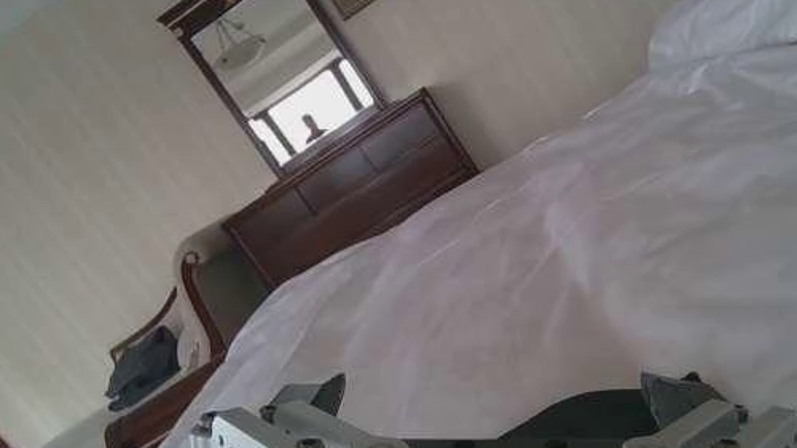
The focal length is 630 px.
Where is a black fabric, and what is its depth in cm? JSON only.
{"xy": [147, 364], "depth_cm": 299.2}
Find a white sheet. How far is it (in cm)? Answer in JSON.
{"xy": [761, 220], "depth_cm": 44.1}
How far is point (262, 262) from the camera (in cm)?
297.5
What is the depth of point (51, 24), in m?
3.154
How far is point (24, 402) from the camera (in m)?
3.626
